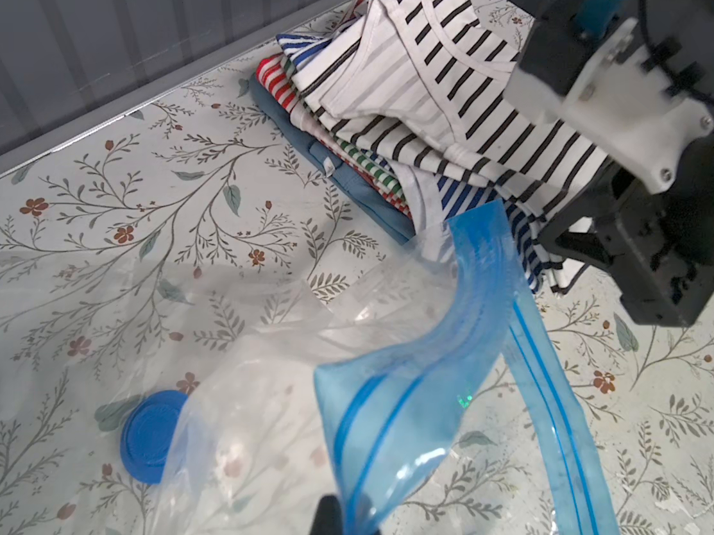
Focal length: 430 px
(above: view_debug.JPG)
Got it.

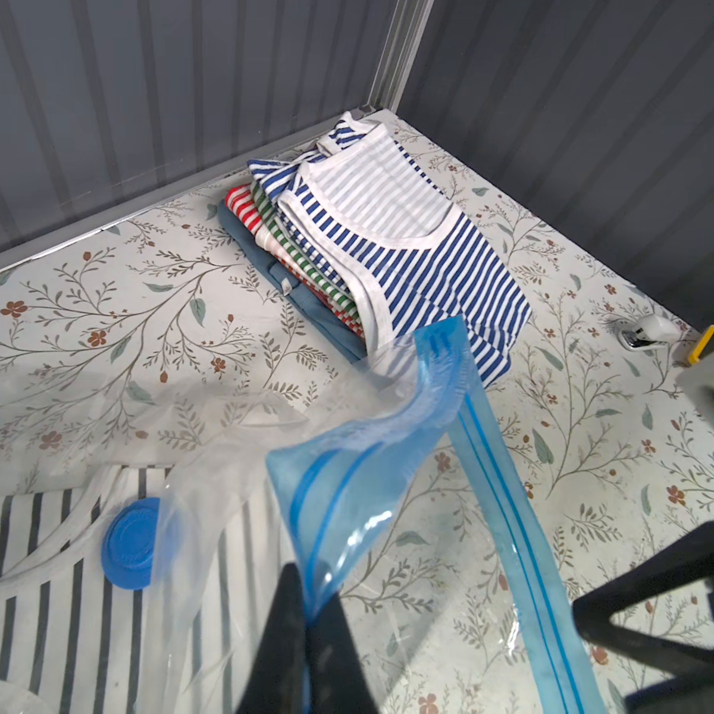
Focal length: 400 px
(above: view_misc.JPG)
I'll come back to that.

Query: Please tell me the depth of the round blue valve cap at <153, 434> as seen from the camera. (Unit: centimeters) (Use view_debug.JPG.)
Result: 27.2
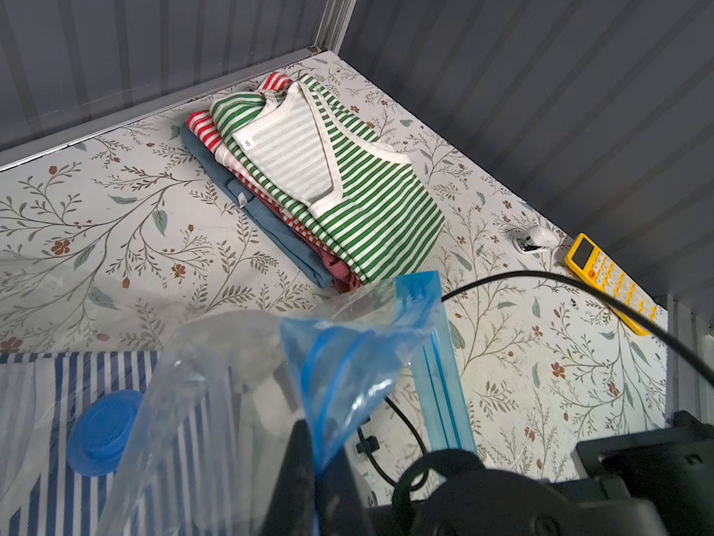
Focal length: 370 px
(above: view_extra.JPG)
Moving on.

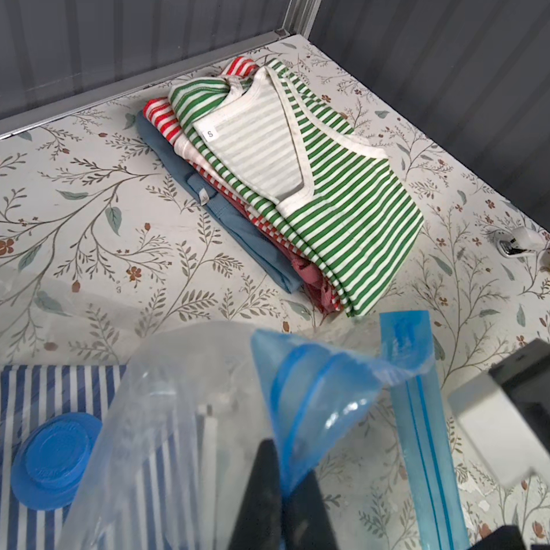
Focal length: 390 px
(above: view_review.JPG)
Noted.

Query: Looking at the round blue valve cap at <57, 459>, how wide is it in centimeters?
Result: 4.5
